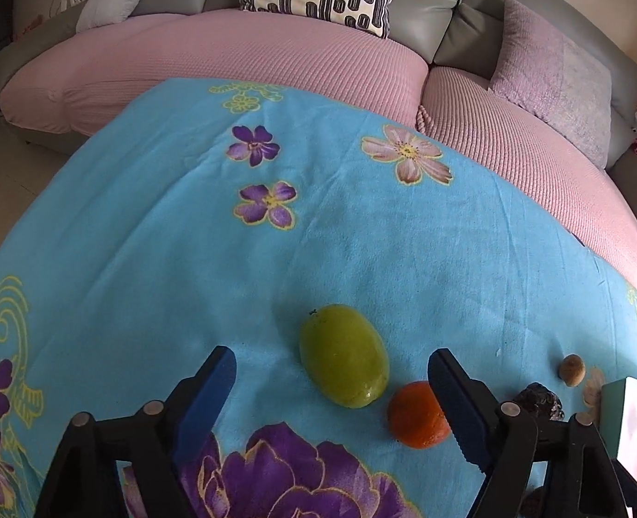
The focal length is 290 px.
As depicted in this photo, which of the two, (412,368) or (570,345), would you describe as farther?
(570,345)

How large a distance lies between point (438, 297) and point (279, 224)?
4.27 inches

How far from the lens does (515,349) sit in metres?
0.156

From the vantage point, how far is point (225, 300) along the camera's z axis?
0.141 metres

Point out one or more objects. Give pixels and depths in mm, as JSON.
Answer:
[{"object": "orange", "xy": [417, 414], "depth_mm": 108}]

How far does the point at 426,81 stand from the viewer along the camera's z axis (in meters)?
0.518

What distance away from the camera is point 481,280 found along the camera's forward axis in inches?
7.06

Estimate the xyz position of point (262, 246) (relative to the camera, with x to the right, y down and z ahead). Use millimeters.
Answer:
(-32, -7, 162)

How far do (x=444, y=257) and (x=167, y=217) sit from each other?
0.184 meters

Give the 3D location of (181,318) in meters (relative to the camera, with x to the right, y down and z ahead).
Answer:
(-0.070, 0.029, 0.131)

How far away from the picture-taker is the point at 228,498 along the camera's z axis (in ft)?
0.293

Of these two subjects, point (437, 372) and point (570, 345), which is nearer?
point (437, 372)

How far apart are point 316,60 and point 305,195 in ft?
0.973

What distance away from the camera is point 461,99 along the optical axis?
39.7 cm

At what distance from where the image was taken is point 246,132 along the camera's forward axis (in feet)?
0.687

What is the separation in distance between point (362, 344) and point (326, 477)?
6.8 cm

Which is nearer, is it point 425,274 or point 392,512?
point 392,512

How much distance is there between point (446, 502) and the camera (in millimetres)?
99
